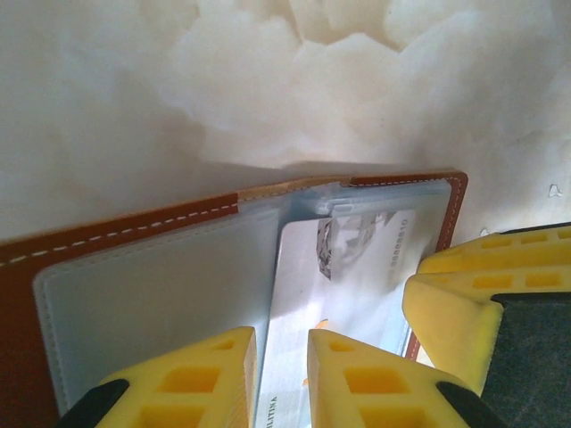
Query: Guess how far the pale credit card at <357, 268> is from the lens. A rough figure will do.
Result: Somewhere near 12 cm.
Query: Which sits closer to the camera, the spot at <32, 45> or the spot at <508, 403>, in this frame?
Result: Should be the spot at <32, 45>.
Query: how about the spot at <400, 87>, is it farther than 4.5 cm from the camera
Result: yes
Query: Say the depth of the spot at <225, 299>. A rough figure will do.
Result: Somewhere near 10 cm.
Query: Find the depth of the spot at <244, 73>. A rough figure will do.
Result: It's 9 cm away.
